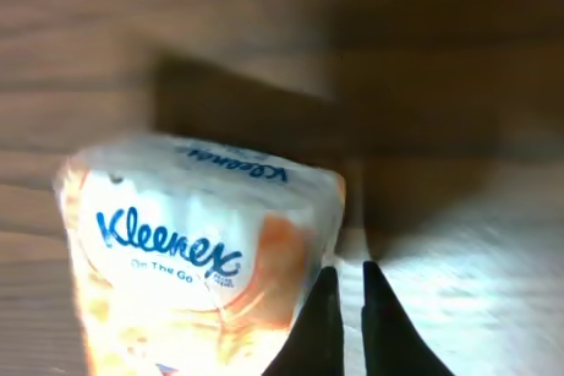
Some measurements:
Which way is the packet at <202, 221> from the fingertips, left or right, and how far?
left by 2.7 cm

